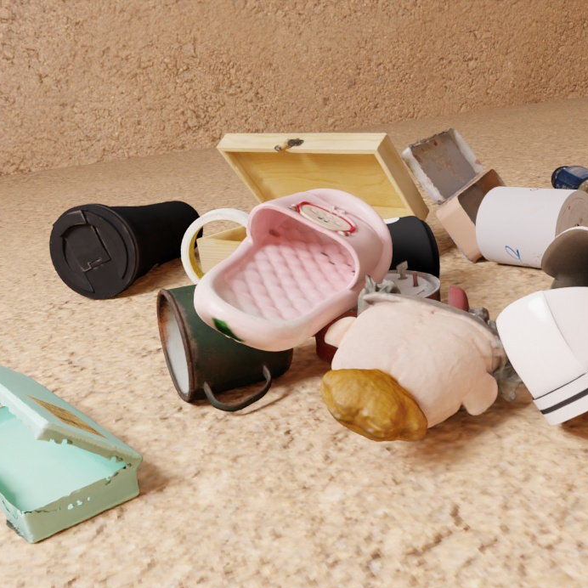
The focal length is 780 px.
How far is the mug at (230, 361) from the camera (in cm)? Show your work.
Edge pixels: (160, 289), (286, 372)
Physical size ≈ 11.2 cm
Apparent size = √((286 - 160)² + (372 - 289)²) = 151 px
Depth = focal length × physical size / apparent size = 780 × 11.2 / 151 = 57.9 cm
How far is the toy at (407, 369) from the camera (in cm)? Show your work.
Edge pixels: (321, 379), (519, 379)
Physical size ≈ 12.6 cm
Apparent size = 519 - 321 = 198 px
Depth = focal length × physical size / apparent size = 780 × 12.6 / 198 = 49.6 cm
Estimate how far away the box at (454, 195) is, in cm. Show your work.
Edge pixels: (407, 147), (482, 257)
Physical size ≈ 16.1 cm
Apparent size = √((482 - 407)² + (257 - 147)²) = 133 px
Depth = focal length × physical size / apparent size = 780 × 16.1 / 133 = 94.4 cm
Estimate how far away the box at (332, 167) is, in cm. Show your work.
Edge pixels: (197, 249), (422, 196)
Physical size ≈ 27.0 cm
Apparent size = √((422 - 197)² + (249 - 196)²) = 231 px
Depth = focal length × physical size / apparent size = 780 × 27.0 / 231 = 91.2 cm
